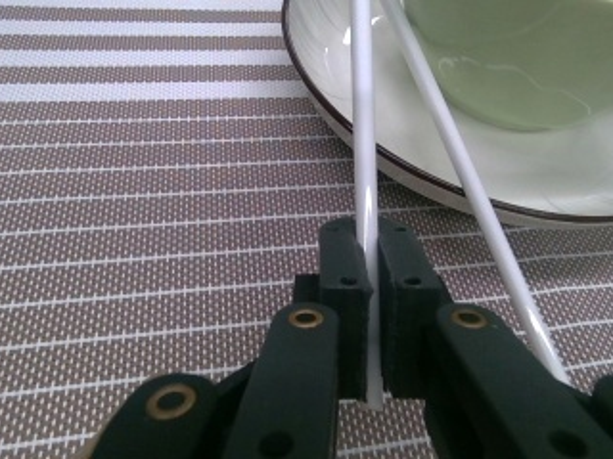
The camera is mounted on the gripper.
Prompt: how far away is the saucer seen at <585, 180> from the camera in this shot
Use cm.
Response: approximately 15.9 cm

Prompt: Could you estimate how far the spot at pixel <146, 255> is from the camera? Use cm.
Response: approximately 13.7 cm

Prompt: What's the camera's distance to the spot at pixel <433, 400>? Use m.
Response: approximately 0.076 m

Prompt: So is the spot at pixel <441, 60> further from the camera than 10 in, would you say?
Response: no

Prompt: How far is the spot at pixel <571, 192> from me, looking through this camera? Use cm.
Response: approximately 15.5 cm

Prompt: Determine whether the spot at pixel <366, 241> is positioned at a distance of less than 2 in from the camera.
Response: no

